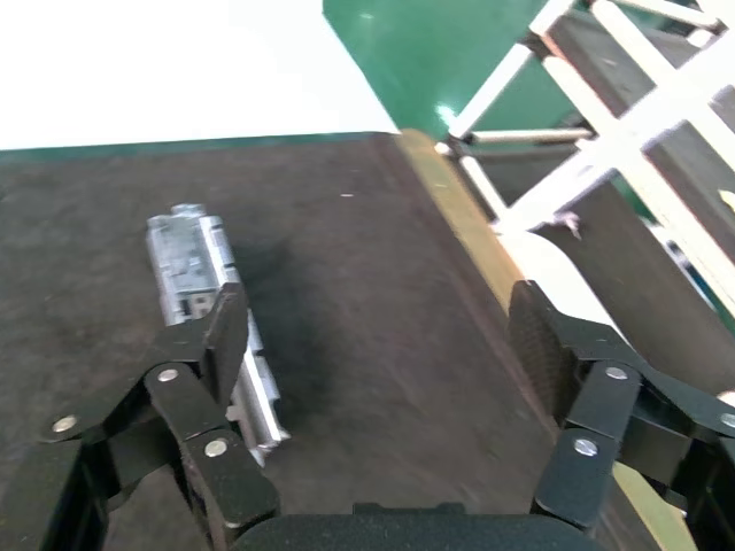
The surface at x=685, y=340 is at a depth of 132.4 cm.
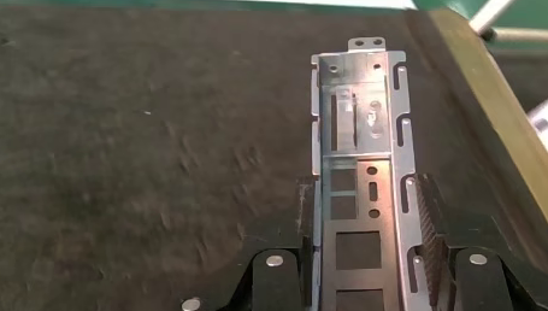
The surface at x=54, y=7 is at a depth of 27.0 cm.
